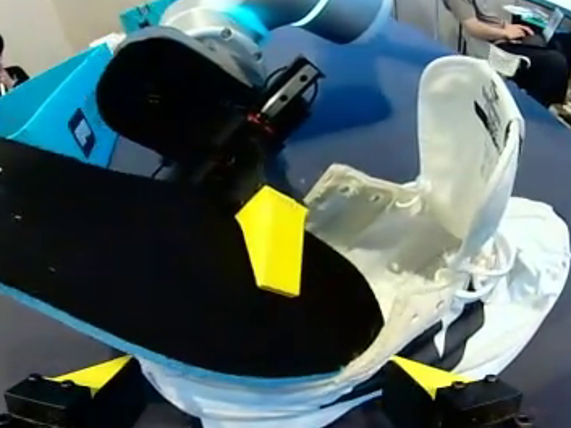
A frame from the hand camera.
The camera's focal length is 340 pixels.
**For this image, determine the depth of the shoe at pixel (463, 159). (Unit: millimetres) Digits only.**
136

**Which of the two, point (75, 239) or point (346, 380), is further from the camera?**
point (346, 380)

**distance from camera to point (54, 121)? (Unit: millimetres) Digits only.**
309

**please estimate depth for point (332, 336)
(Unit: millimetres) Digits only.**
125

